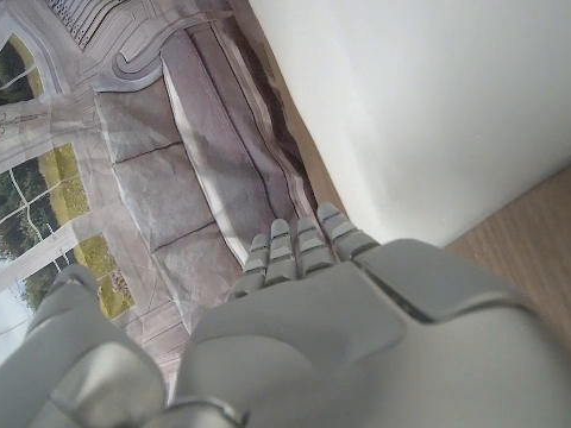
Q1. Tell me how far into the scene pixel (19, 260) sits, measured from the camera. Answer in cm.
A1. 47.6

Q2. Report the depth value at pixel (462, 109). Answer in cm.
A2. 14.5

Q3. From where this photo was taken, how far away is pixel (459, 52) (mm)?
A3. 137

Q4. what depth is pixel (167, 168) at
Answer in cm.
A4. 51.4

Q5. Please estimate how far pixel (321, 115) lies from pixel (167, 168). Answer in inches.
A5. 13.3

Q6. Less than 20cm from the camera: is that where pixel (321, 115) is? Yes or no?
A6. No.

